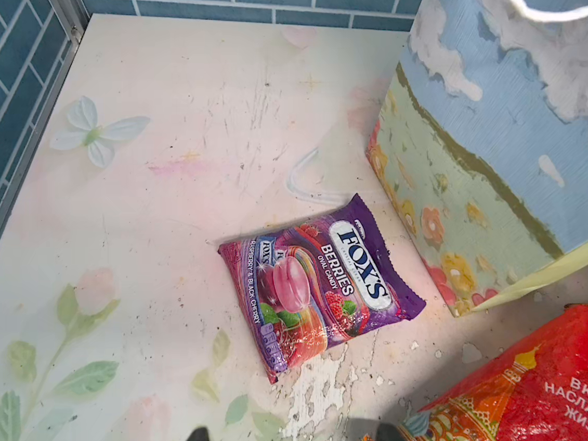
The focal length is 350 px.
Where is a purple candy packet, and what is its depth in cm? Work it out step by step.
Pixel: (320, 286)
Endpoints: (244, 315), (387, 249)
Span in pixels = √((387 − 244)² + (315 − 249)²) = 157 px
True span ≈ 15.6 cm
Distance from the camera = focal length × true span ÷ span in pixels = 350 × 15.6 ÷ 157 = 34.8 cm
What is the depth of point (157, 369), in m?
0.322
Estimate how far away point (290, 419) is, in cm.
31.0
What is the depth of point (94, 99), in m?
0.459
